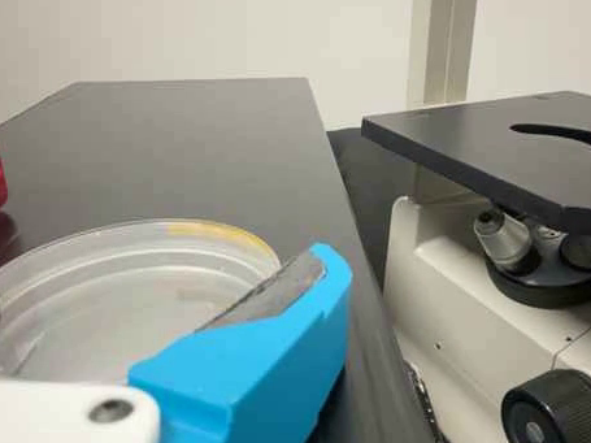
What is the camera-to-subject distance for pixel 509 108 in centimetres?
35.9

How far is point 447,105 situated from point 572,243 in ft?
0.400

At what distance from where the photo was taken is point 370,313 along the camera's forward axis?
0.621ft

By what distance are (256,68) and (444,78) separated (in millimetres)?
663

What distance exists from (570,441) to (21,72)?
1.037 meters

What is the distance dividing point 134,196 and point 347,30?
31.05 inches

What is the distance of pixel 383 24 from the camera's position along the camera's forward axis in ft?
3.243

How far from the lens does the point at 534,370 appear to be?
0.288m

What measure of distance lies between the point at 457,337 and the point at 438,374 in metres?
0.039

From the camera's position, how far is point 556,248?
0.303 meters

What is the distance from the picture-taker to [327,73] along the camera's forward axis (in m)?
1.023

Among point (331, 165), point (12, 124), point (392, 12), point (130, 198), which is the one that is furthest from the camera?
point (392, 12)

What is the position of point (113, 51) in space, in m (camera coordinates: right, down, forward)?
(-0.316, -0.297, 0.995)

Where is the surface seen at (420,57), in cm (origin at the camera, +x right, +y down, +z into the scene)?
(8.7, -11.5, 39.0)

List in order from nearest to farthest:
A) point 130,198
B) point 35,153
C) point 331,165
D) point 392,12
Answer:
point 130,198 < point 331,165 < point 35,153 < point 392,12

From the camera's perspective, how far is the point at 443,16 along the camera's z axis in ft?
1.244

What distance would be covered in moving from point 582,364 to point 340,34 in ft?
2.732

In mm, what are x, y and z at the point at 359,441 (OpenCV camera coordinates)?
(16, 54, 141)

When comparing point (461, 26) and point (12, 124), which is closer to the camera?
point (461, 26)

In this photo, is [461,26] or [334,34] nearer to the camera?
[461,26]

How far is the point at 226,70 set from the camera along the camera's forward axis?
1014mm

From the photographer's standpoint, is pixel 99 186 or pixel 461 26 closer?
pixel 99 186

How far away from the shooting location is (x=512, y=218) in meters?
0.289
